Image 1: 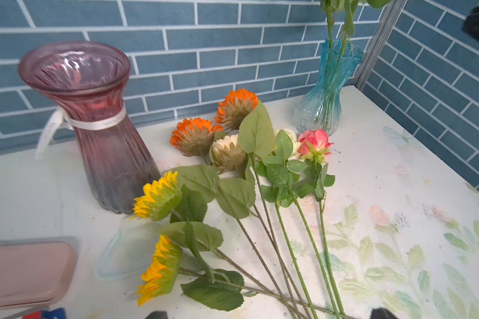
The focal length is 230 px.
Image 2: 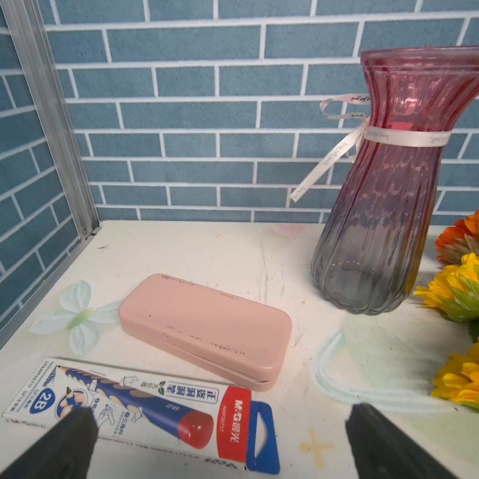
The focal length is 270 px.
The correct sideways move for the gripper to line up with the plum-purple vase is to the right.
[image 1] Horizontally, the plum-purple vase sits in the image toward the left.
